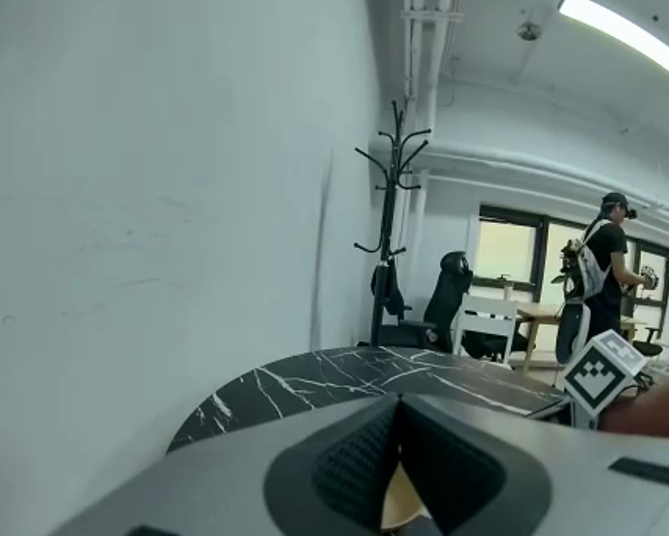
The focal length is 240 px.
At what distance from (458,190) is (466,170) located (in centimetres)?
29.6

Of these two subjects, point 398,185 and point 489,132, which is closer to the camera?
point 398,185

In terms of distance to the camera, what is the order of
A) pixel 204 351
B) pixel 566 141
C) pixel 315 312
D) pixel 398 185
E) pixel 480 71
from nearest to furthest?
pixel 204 351 < pixel 398 185 < pixel 315 312 < pixel 566 141 < pixel 480 71

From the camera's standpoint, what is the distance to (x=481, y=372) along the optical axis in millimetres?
530

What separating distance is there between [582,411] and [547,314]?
6.202 ft

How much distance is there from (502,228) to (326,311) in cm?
220.0

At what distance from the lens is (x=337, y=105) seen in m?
1.148

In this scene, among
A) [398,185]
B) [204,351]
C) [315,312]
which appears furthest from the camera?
[315,312]

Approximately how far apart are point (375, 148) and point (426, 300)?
153.4cm

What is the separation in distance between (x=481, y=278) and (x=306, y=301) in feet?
6.940

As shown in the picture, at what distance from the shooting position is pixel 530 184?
1.732 m

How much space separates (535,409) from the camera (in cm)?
33.4

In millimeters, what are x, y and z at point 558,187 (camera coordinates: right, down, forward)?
(2111, -831, 1586)

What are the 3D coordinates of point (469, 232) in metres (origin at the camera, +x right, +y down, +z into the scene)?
(1.351, -0.375, 2.131)

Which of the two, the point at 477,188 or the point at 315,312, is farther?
the point at 477,188

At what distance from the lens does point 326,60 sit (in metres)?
0.914

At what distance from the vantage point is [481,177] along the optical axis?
6.613 feet

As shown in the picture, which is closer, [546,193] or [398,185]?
[398,185]

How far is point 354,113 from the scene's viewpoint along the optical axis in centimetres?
142.6

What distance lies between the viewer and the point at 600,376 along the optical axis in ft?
0.432

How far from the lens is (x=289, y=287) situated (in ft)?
3.128

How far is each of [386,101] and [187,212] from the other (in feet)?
8.461

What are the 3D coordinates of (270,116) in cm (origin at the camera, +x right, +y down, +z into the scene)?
(-21.4, -46.2, 67.7)
